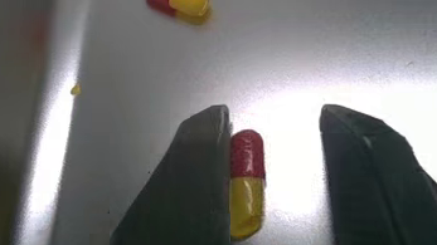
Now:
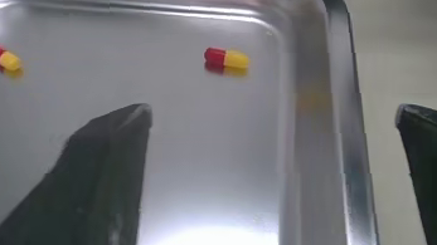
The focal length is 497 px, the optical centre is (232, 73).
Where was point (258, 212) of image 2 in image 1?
out of view
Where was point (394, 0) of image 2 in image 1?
out of view
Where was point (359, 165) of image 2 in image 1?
out of view
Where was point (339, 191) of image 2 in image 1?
out of view
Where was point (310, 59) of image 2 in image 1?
out of view
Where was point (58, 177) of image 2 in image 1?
on the gripper
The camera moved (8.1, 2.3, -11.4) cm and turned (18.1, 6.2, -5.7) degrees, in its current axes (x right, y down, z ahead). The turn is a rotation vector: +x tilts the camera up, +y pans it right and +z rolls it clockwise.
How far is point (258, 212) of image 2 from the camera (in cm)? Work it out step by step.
In image 1: out of view, so can't triangulate
Estimated depth ≈ 19.3 cm
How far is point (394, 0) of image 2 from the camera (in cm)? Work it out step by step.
In image 1: out of view, so can't triangulate
Estimated depth ≈ 28.4 cm
